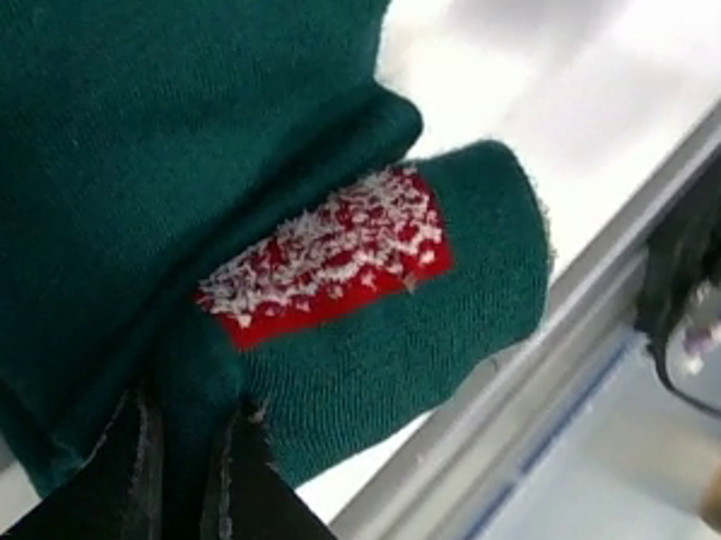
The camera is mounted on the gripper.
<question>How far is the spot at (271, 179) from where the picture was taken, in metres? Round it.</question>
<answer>0.14 m</answer>
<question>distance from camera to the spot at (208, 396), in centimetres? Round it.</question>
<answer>13 cm</answer>
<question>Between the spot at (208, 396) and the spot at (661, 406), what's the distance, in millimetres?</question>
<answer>419 mm</answer>
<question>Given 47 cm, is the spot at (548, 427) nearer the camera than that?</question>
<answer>Yes</answer>
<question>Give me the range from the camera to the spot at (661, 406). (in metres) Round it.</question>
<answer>0.51 m</answer>
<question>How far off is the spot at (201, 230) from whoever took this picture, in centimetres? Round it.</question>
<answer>14 cm</answer>
